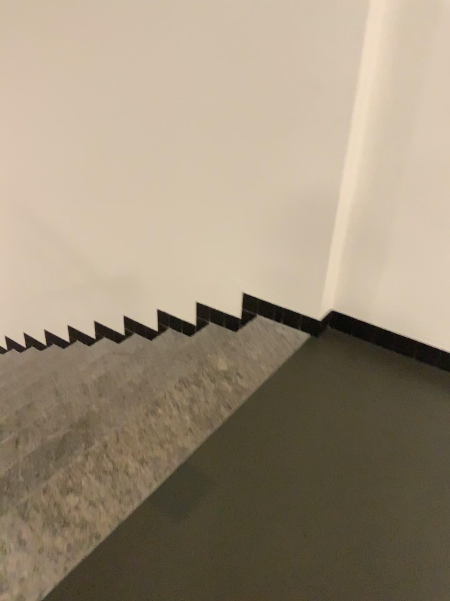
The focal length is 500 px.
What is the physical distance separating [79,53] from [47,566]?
2.36 meters

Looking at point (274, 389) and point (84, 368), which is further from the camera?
point (84, 368)

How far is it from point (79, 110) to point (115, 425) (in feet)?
5.83

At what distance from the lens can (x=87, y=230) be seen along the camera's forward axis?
3.14 metres

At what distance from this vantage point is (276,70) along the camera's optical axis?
2.02 m

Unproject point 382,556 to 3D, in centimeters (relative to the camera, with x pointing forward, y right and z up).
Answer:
(143, 45, -75)

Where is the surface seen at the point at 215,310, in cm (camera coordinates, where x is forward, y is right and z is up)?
(276, -5, -9)

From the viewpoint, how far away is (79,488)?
160cm

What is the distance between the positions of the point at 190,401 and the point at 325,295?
0.85 metres

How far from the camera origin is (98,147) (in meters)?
2.80

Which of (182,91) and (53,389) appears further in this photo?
(53,389)

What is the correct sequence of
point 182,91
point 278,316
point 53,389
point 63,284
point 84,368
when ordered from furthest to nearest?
point 63,284 > point 84,368 > point 53,389 > point 278,316 > point 182,91

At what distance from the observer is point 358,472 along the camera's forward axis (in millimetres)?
1700

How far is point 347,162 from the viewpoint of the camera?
212cm

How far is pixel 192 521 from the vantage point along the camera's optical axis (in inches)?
59.6

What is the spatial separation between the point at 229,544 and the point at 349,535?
0.36 meters

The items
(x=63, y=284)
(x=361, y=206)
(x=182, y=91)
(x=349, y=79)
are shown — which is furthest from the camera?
(x=63, y=284)

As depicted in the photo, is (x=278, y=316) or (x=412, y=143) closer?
(x=412, y=143)

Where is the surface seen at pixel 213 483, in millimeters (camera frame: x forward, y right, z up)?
(1637, -35, -620)

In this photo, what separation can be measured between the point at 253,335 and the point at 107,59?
1.56m

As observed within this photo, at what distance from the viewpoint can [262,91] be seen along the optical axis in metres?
2.09

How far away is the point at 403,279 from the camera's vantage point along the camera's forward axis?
2178 mm

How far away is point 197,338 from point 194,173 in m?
0.82
